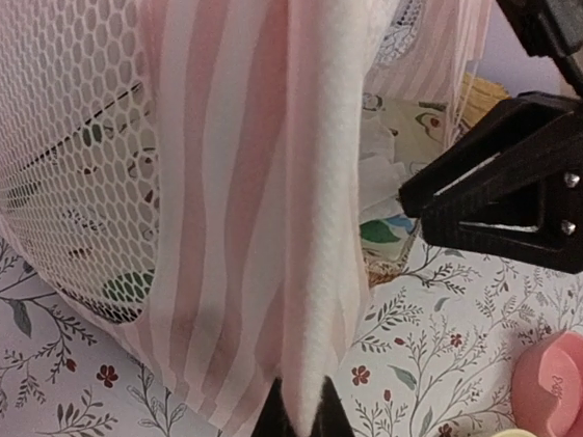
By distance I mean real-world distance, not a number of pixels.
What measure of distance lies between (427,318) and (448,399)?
0.079 meters

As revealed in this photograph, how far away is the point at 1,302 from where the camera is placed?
0.224m

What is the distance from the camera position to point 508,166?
11.2 cm

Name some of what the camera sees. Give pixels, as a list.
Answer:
- tent (232, 174)

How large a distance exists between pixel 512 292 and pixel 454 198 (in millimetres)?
298

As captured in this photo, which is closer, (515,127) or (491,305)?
(515,127)

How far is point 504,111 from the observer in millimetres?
135

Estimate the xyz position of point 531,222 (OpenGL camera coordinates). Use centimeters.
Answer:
(10.5, -0.2, -13.0)

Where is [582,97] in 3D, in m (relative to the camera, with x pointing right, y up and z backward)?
(0.121, 0.050, -0.107)

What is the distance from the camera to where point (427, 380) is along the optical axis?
271 mm

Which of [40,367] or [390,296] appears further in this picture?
[390,296]

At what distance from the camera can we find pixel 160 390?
0.227 meters

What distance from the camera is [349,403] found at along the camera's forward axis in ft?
0.821

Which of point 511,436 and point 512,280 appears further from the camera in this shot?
point 512,280

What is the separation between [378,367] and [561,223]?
0.202m

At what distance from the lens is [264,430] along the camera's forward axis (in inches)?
2.60

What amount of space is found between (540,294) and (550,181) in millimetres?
325

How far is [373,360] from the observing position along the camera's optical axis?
0.894 feet
